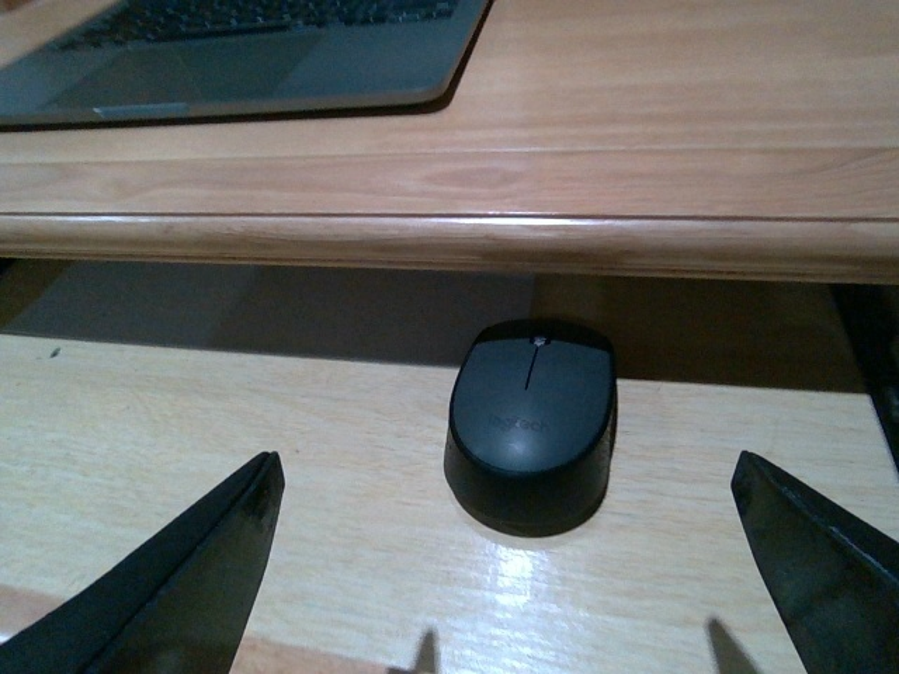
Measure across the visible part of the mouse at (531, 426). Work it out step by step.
Actual size ≈ 8.3 cm
Endpoints: (521, 535), (542, 319)
Size in the image = √((542 - 521)² + (535 - 319)²) = 217 px
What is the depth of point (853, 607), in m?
0.075
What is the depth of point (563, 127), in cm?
22.4
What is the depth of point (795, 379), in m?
0.218
